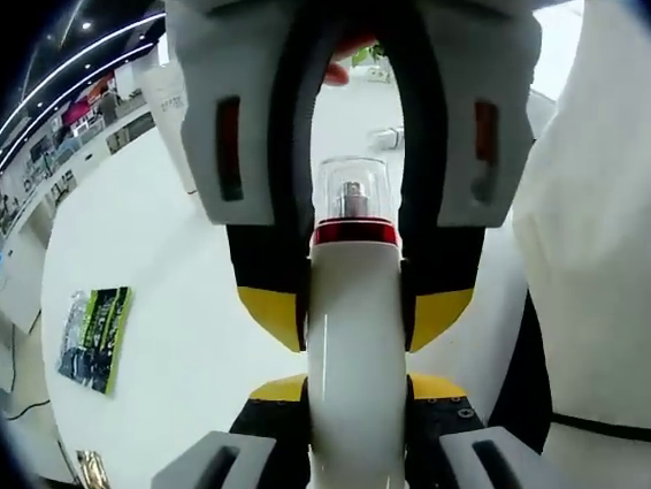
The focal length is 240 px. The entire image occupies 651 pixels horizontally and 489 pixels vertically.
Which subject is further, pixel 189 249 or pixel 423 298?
pixel 189 249

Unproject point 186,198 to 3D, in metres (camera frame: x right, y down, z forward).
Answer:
(-0.196, -0.068, 0.299)

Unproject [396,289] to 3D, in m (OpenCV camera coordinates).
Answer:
(0.027, 0.017, 0.088)

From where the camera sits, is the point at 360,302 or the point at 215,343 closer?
the point at 360,302

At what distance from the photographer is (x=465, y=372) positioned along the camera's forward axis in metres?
0.135

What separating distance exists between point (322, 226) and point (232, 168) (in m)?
0.048

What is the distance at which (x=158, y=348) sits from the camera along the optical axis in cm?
15.8

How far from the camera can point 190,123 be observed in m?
0.049

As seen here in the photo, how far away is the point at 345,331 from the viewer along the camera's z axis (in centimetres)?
7.9

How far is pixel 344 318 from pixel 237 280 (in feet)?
0.126

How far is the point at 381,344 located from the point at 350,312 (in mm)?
16

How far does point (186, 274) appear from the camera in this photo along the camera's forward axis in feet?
0.687

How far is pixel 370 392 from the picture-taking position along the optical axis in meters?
0.071

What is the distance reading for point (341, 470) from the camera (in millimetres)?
59

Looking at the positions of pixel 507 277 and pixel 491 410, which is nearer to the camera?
pixel 491 410

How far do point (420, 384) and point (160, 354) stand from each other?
0.197 metres

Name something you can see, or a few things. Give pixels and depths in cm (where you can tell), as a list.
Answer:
- white table (181, 250): 23.2 cm
- small packet (93, 481)
- white bottle (359, 267): 8.6 cm

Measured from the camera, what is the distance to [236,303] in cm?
18.7
